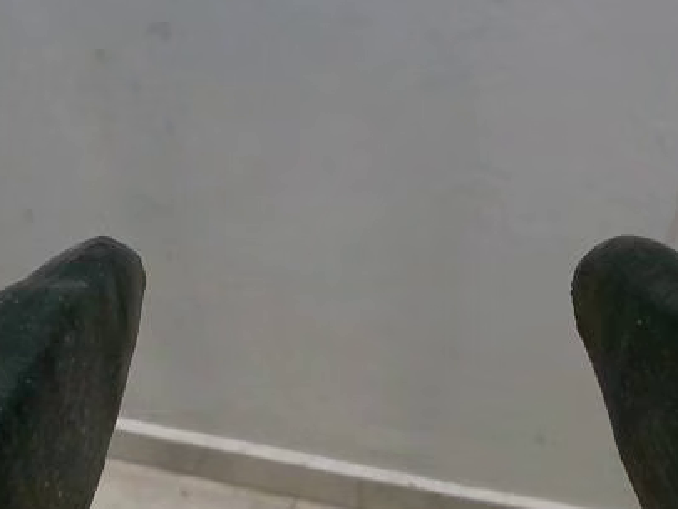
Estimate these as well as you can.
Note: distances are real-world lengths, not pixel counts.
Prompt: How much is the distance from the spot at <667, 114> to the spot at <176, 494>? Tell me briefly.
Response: Around 0.803 m, point to point.

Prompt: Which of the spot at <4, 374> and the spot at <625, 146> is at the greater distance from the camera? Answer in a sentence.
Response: The spot at <625, 146> sits farther back.

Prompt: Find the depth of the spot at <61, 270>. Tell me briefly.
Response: 0.082 m, roughly.

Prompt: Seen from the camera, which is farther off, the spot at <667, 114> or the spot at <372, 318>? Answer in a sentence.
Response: I'd go with the spot at <372, 318>.

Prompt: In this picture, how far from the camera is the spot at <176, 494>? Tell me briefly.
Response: 0.989 m or so.

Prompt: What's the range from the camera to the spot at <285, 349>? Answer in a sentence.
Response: It's about 0.833 m away.

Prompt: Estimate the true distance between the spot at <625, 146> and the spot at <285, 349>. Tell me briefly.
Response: Close to 0.442 m.

